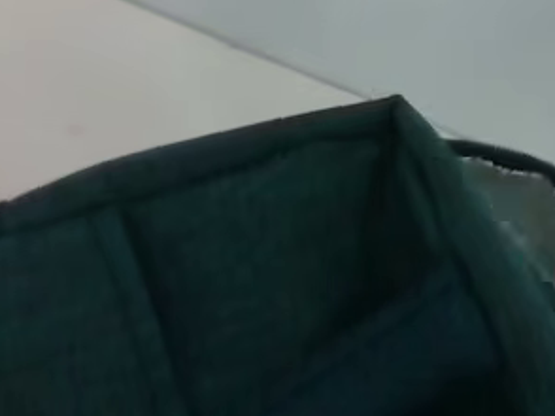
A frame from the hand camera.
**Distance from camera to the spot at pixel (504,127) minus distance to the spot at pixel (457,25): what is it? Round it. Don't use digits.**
fifteen centimetres

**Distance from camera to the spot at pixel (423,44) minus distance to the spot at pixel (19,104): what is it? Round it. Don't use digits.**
nineteen centimetres

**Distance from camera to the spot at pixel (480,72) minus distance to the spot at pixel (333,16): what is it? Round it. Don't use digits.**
eleven centimetres

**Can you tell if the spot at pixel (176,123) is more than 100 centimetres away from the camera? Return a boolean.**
false

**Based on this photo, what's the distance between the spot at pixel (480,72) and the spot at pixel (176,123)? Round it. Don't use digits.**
twenty-four centimetres

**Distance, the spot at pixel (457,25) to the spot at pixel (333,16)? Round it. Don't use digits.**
eight centimetres

